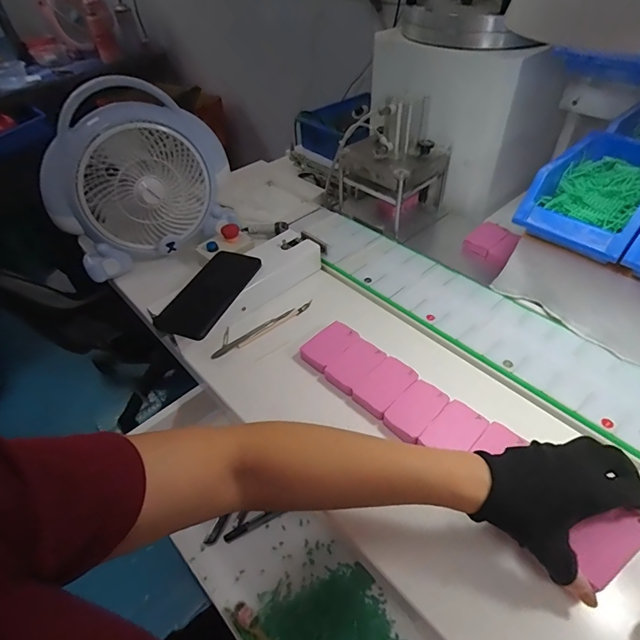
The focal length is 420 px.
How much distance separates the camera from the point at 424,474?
333mm

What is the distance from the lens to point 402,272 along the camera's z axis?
0.638 m

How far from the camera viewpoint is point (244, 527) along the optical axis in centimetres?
51.4

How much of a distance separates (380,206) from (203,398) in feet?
1.593

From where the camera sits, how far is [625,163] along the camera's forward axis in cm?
51.6

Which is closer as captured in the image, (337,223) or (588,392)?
(588,392)

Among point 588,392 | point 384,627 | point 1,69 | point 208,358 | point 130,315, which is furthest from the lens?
point 1,69

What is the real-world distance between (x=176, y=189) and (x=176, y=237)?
3.38 inches

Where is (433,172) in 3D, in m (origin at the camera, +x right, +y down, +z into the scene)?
(0.187, -0.243, 0.690)

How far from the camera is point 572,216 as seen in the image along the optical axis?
19.34 inches

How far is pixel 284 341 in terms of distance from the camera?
0.565 m

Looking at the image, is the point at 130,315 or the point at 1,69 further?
the point at 1,69

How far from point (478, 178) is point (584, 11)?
1.487ft

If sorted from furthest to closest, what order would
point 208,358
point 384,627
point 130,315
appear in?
point 130,315 > point 208,358 > point 384,627

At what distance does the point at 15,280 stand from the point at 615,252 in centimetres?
105.9

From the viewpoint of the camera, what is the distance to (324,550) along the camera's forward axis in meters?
0.494

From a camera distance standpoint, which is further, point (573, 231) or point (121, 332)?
point (121, 332)

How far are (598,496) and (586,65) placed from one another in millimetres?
531

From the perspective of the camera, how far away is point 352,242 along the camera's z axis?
0.699 m

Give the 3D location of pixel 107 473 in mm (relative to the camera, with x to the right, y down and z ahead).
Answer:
(-126, 91, 248)

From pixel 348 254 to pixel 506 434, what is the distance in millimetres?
361

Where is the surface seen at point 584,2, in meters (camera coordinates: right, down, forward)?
(0.178, -0.213, 0.282)

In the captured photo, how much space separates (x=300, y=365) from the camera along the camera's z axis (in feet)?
1.805
